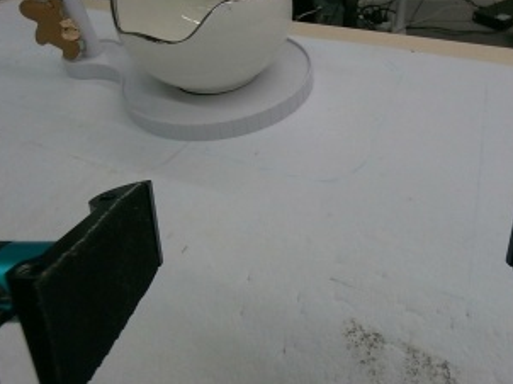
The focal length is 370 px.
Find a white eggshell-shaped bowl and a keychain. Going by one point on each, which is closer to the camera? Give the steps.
White eggshell-shaped bowl: pixel (202, 24), depth ~ 23.3 cm
Keychain: pixel (39, 7), depth ~ 31.9 cm
Compare the depths: 23.3 < 31.9
Answer: white eggshell-shaped bowl
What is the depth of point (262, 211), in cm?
22.6
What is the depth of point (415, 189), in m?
0.231
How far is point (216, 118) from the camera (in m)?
0.274
